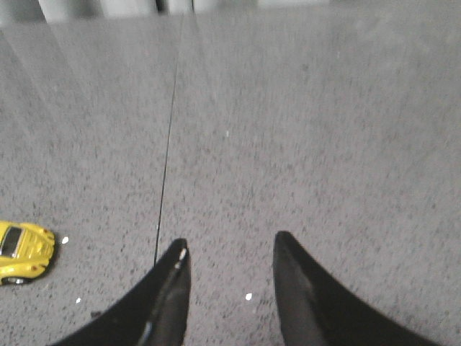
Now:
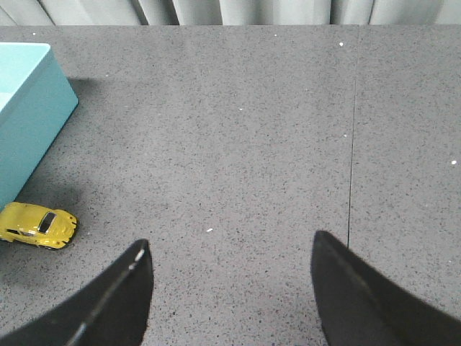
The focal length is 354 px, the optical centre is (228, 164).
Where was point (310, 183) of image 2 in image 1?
[125, 144]
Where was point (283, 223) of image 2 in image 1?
[91, 187]
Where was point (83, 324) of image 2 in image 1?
on the gripper
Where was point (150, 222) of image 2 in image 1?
out of view
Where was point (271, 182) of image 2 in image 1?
[82, 149]
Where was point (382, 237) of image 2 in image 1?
[198, 180]
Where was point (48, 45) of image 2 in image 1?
out of view
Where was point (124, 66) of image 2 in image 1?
out of view
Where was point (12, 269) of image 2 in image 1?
out of view
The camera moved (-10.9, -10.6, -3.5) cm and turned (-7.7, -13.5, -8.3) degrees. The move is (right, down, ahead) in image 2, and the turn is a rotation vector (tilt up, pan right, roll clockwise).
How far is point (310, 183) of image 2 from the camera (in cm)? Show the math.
In image 1: (125, 144)
Lens distortion: small
Without the rotation = (125, 144) rotated by (7.7, 13.5, 8.3) degrees = (217, 89)
Shift in y = 89 - 183 = -94 px
Pixels from centre = 89 - 164 = -75 px
Depth = (focal length * move down - pixels from centre * move ahead) / shift = (354 * (-10.6) - (-75) * (-3.5)) / (-94) = (-3752.4 - 262.5) / (-94) = -4014.9 / (-94) = 42.7 cm
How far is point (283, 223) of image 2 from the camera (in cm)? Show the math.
In image 1: (91, 187)
Lens distortion: small
Without the rotation = (91, 187) rotated by (7.7, 13.5, 8.3) degrees = (182, 126)
Shift in x = 182 - 283 = -101 px
Pixels from centre = 182 - 228 = -46 px
Depth = (focal length * move right - pixels from centre * move ahead) / shift = (354 * (-10.9) - (-46) * (-3.5)) / (-101) = (-3858.6 - 161) / (-101) = -4019.6 / (-101) = 39.8 cm
